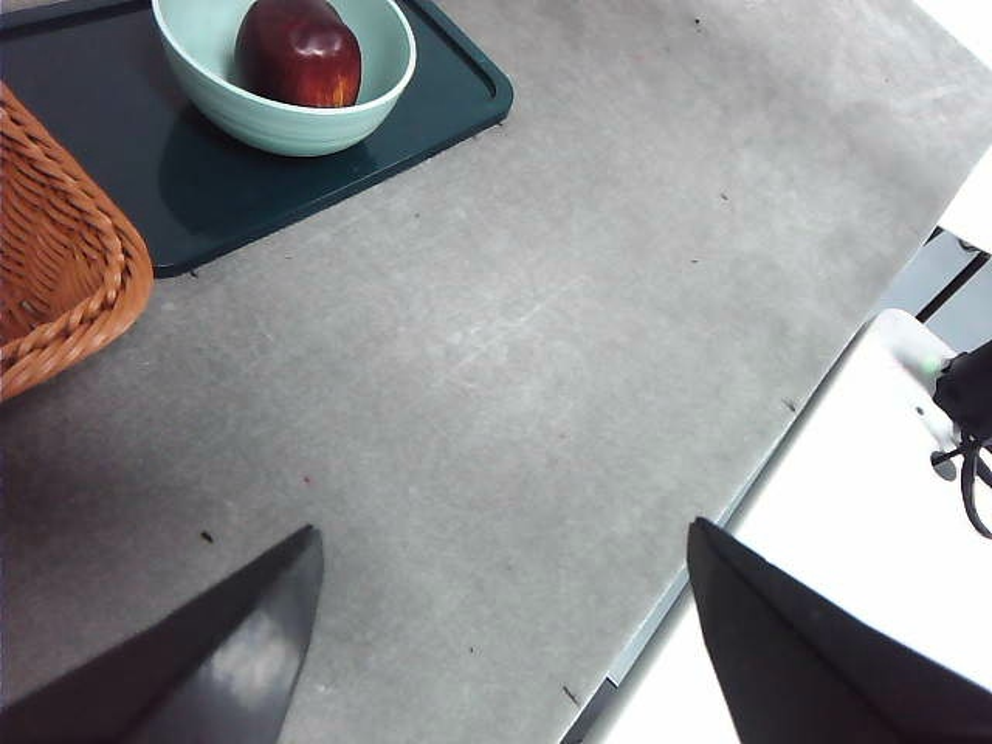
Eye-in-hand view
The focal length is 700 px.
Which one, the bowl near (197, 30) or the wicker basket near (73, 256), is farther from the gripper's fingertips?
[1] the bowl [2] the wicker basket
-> [1]
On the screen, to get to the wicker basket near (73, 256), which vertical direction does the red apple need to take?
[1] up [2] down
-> [2]
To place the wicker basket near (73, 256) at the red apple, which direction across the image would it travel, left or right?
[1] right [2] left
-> [1]
